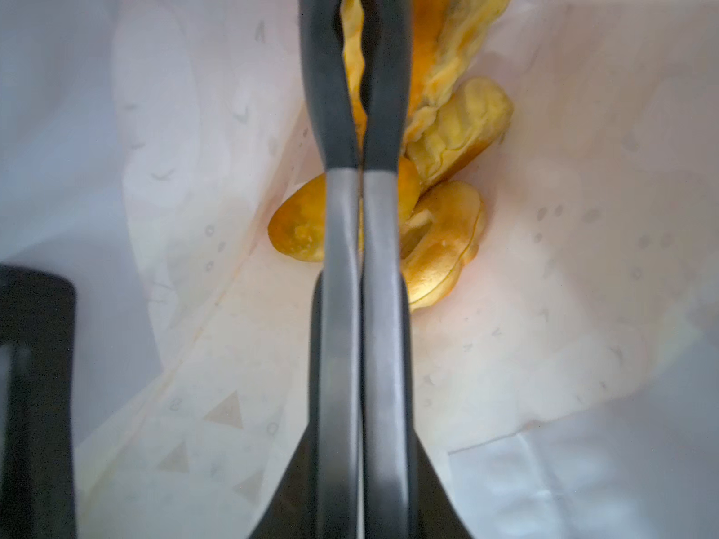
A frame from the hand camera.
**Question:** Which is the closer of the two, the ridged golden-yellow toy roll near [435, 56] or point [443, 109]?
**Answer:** The ridged golden-yellow toy roll near [435, 56] is closest.

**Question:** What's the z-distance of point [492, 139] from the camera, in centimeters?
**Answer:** It's roughly 19.9 cm from the lens.

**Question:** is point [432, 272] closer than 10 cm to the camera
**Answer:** no

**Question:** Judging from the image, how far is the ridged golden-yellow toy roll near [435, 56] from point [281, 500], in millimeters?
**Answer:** Estimated: 164 mm.

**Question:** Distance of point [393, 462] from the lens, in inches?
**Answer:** About 2.5 in.

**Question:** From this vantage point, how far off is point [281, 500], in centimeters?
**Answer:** The camera is 6.5 cm from point [281, 500].

